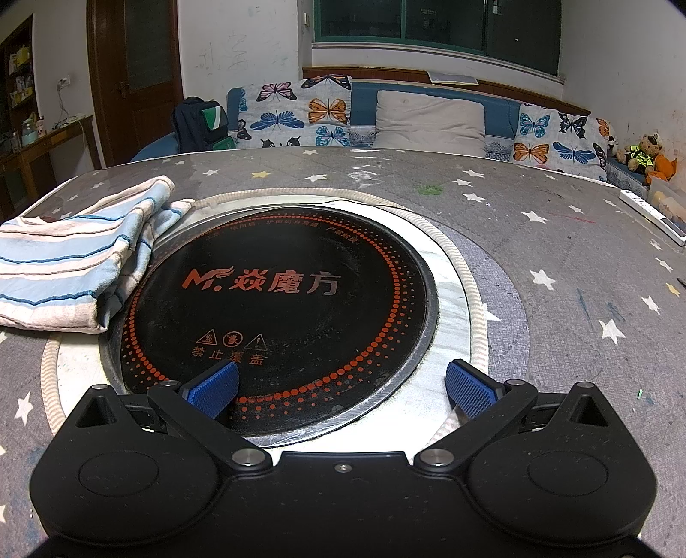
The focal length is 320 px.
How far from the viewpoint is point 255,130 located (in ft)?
4.917

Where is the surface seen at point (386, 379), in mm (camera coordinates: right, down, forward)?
(20, 46, 155)

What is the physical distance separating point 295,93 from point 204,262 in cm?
159.8

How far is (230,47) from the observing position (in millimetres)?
1476

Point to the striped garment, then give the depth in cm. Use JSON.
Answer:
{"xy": [72, 262], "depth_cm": 19.8}

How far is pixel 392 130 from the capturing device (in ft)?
5.005

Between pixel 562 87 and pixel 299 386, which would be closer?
pixel 299 386

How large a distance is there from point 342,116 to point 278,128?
13.74 inches

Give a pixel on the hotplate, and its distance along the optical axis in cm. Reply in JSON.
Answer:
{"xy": [279, 295], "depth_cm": 20.4}

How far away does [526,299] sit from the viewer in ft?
0.644

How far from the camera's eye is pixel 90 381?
14.2 cm

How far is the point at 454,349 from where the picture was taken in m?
0.167

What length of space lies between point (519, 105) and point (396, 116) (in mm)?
776

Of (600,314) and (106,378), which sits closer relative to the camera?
(106,378)

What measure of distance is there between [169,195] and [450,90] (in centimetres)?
177.7

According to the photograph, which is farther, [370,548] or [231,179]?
[231,179]

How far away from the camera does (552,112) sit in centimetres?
137.3

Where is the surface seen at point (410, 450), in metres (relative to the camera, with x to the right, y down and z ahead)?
(0.028, 0.071, 0.124)

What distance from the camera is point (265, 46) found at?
149.2 cm
